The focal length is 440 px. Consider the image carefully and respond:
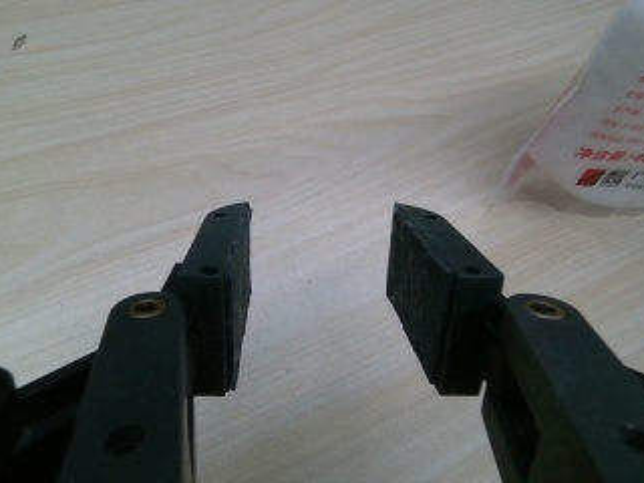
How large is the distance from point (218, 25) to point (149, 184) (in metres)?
0.128

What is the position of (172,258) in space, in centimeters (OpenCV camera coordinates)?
(-5.8, 0.7, 16.5)

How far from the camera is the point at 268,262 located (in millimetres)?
169

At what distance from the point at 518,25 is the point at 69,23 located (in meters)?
0.279

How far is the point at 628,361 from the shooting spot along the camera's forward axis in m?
0.163

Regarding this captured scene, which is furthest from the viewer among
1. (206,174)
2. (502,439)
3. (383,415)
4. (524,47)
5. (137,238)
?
(524,47)

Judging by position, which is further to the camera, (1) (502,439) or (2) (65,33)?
(2) (65,33)

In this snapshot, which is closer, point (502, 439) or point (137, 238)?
point (502, 439)

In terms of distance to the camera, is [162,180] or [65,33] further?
[65,33]

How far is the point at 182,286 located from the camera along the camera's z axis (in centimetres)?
7.9

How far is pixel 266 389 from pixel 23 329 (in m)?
0.086

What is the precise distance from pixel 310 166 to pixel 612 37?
0.381ft

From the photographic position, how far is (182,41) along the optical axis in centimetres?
24.4

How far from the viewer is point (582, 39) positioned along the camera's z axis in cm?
29.1

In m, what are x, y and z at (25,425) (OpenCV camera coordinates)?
(-0.043, 0.027, 0.060)

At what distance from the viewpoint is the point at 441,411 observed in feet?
0.475

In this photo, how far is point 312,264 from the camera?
171mm

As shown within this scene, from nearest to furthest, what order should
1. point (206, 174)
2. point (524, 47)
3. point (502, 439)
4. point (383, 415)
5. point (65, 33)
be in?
1. point (502, 439)
2. point (383, 415)
3. point (206, 174)
4. point (65, 33)
5. point (524, 47)

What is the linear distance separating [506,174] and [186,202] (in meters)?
0.140

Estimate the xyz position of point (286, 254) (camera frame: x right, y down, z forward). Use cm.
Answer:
(-1.4, 0.5, 17.2)

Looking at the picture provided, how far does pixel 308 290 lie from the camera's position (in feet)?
0.540

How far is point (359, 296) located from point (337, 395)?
38 millimetres

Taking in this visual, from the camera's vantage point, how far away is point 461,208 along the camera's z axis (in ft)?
0.644
